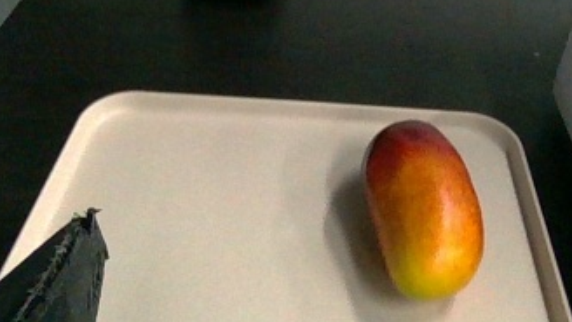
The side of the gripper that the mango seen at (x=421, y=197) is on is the right.
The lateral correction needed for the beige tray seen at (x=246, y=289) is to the left.
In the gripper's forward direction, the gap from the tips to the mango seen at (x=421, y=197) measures 21 cm.
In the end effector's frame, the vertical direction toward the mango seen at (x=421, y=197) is down.
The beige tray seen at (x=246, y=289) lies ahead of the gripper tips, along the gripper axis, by 19 cm.
